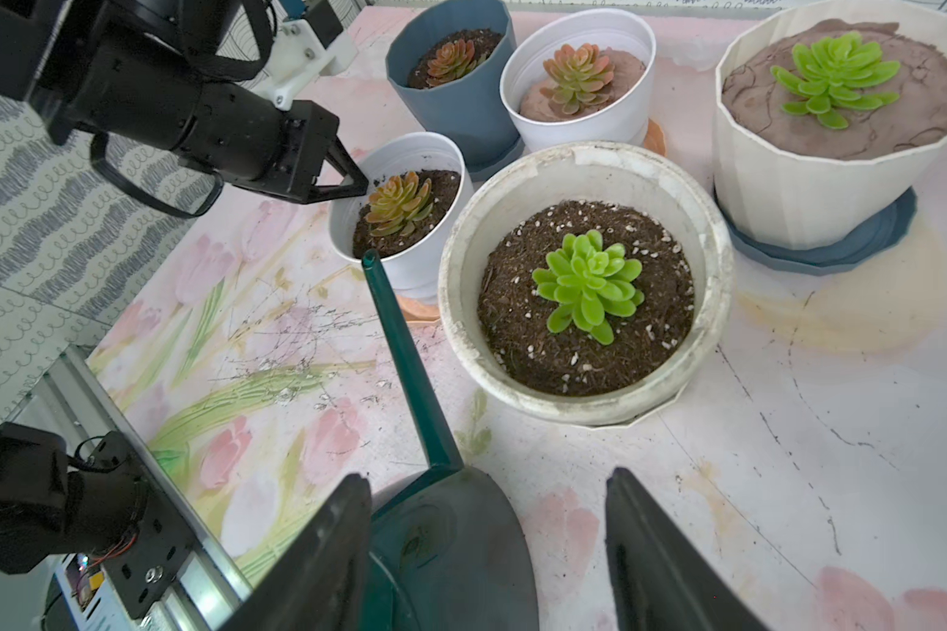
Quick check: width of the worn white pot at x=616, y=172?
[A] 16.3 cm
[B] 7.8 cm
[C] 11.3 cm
A
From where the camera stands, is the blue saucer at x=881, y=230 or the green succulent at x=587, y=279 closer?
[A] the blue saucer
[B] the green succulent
B
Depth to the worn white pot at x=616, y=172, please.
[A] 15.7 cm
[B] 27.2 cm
B
